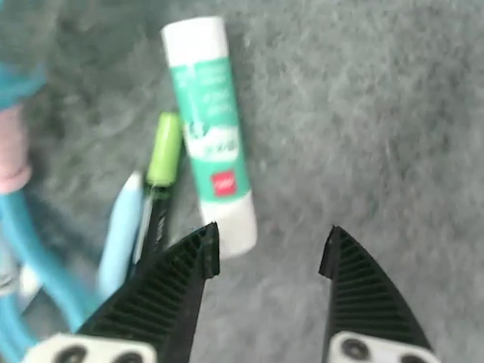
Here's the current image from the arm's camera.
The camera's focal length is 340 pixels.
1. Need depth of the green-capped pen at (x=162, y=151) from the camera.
13 centimeters
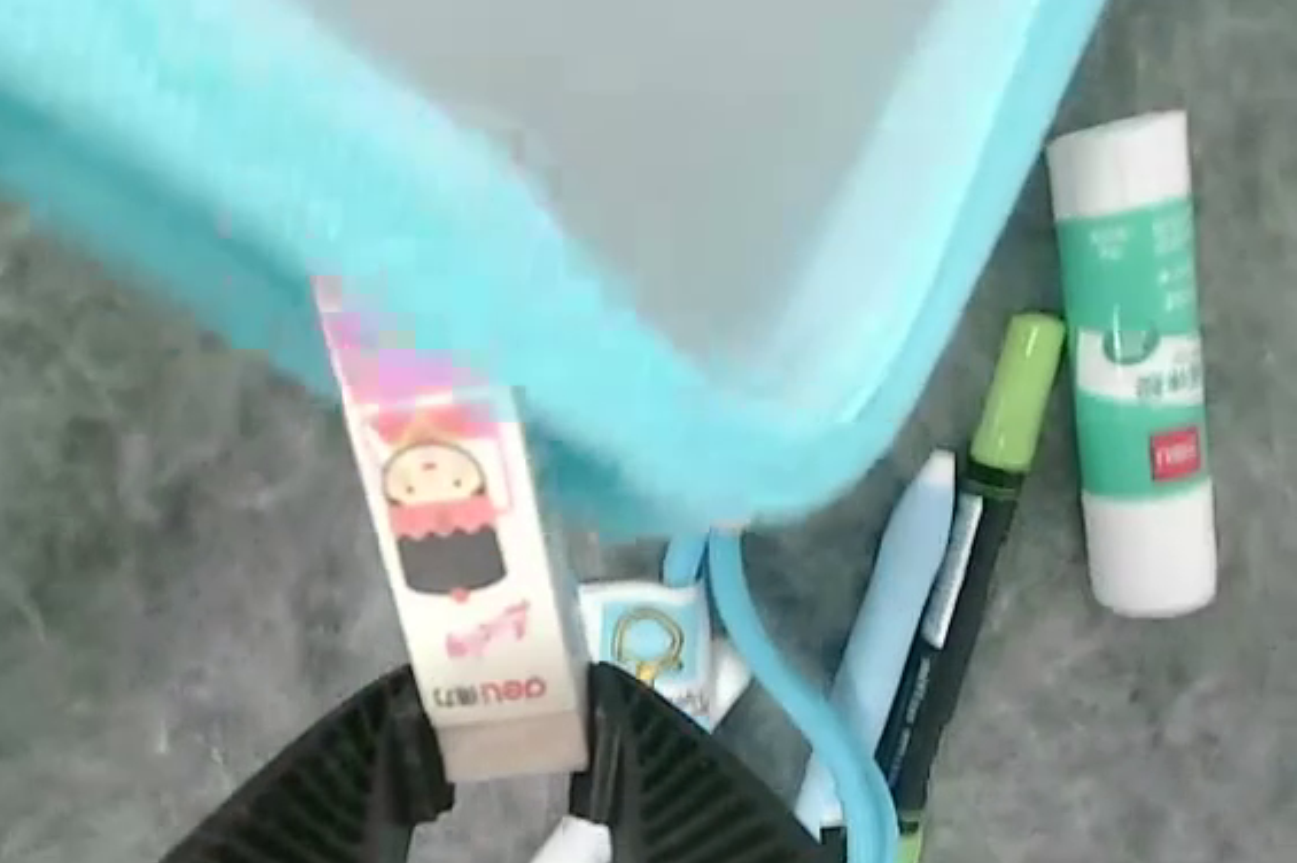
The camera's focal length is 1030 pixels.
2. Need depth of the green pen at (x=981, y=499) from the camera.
18 centimeters
